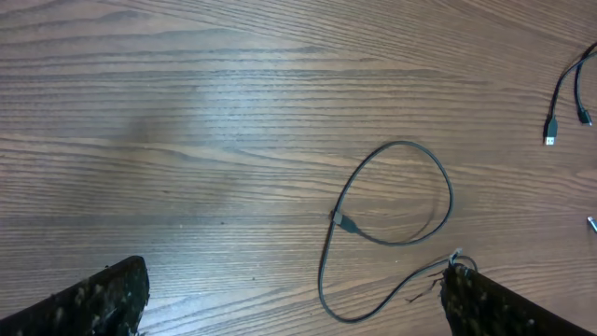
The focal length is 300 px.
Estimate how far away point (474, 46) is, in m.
0.414
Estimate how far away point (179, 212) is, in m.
0.313
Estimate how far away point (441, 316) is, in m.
0.467
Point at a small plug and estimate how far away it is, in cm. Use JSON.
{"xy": [550, 132], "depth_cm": 48.6}
